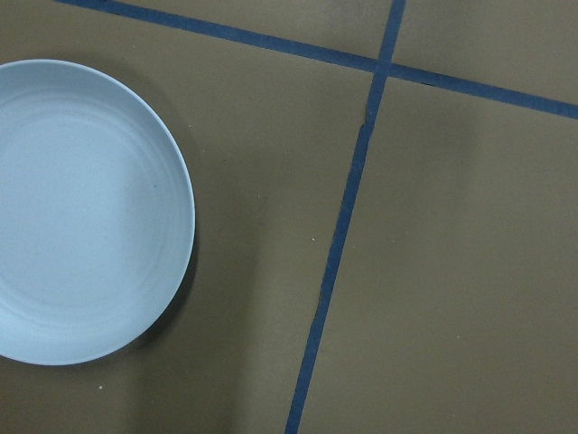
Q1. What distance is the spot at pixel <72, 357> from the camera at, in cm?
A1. Around 32.0 cm.

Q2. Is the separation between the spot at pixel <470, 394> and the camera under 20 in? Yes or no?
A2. Yes.

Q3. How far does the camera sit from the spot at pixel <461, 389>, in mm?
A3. Around 331 mm.

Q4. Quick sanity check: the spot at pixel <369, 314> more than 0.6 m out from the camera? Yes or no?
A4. No.

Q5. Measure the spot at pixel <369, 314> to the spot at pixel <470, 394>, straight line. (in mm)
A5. Around 102 mm.

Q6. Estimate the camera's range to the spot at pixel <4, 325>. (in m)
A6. Around 0.327 m.

